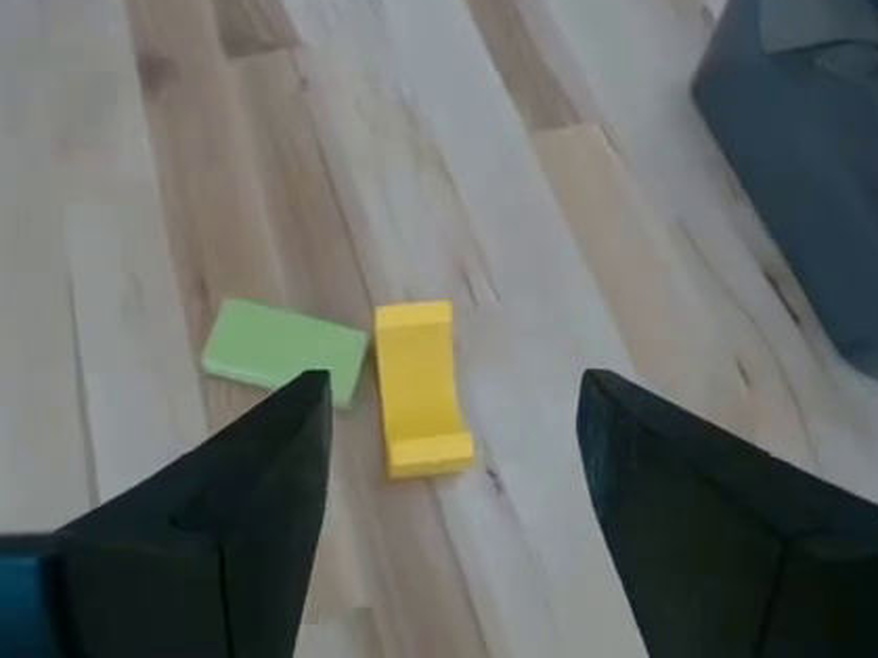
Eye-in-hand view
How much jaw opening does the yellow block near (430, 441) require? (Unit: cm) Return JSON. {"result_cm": 2.7}
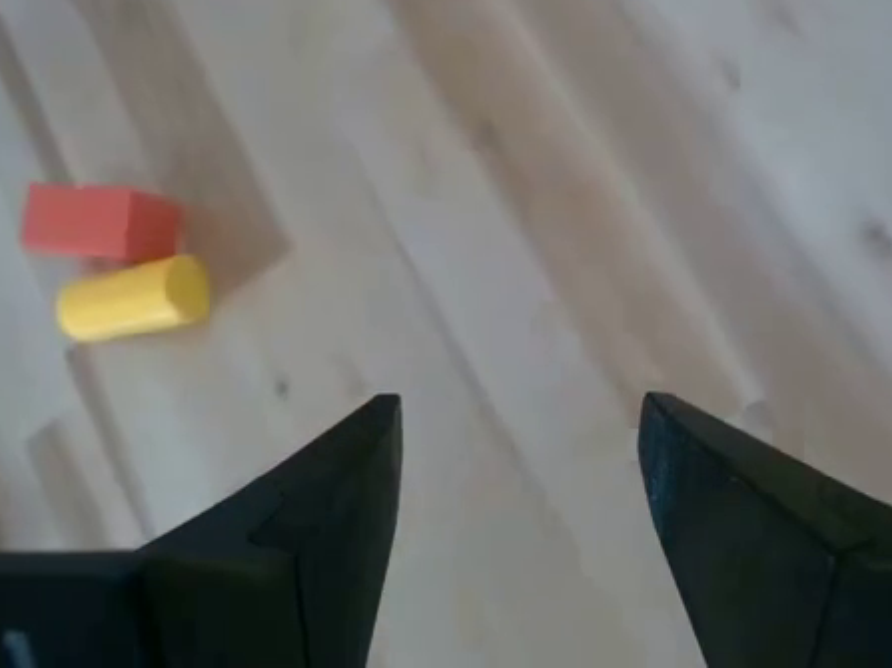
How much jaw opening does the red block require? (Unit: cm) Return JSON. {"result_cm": 3.1}
